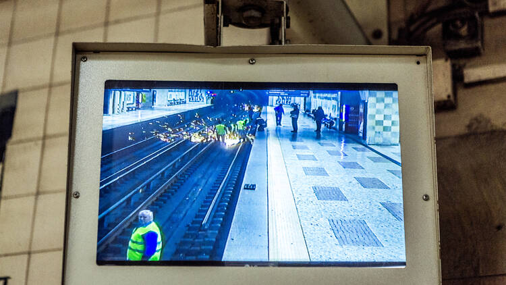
[INFO] closest to lens, the point at (55, 144) or the point at (77, 166): the point at (77, 166)
[INFO] the white wall tile at pixel (54, 165) observed depth: 893 mm
[INFO] measured depth of the point at (169, 109): 556 mm
[INFO] the point at (113, 121) observed depth: 556 mm
[INFO] true distance the white wall tile at pixel (54, 165) to the point at (169, 109): 532 mm
